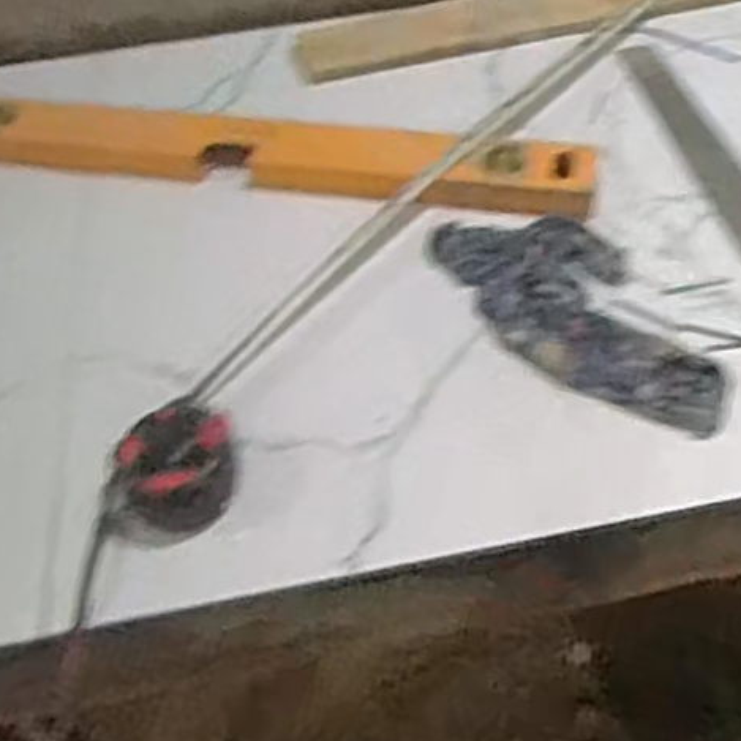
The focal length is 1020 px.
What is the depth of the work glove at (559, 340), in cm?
69.1
